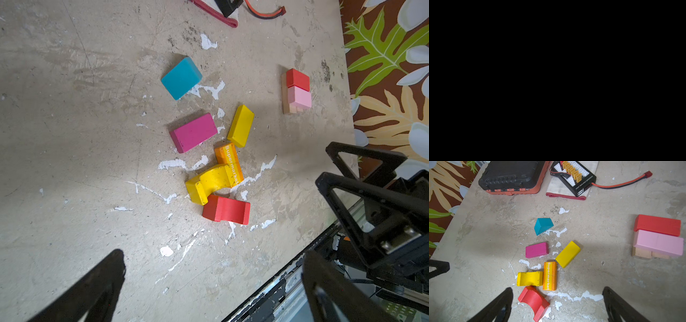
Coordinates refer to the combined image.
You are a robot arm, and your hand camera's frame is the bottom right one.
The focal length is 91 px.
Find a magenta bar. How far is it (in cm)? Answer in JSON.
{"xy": [537, 250], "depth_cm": 23.6}
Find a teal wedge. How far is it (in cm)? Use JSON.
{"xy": [542, 225], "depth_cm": 24.4}
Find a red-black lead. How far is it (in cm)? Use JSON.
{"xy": [621, 184], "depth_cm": 23.7}
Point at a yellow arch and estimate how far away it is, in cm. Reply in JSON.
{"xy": [529, 278], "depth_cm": 22.1}
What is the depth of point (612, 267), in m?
0.189
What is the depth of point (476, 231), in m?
0.359
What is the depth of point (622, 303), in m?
0.071
